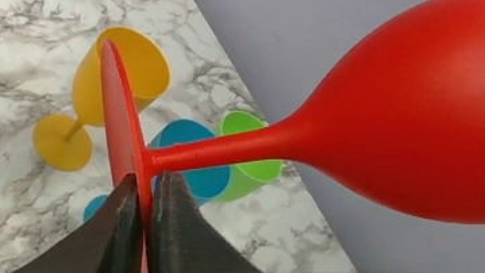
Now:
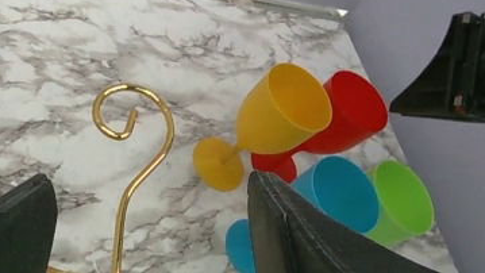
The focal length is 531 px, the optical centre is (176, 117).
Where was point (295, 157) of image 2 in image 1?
[143, 118]
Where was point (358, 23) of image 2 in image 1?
out of view
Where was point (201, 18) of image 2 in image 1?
out of view
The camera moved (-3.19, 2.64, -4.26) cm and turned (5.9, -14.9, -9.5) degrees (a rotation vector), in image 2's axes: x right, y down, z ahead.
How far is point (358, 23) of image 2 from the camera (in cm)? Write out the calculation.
In image 1: out of view, so can't triangulate
Depth by eye ≈ 101.8 cm
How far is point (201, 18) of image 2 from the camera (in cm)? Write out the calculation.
In image 1: out of view, so can't triangulate
Depth by eye ≈ 80.7 cm
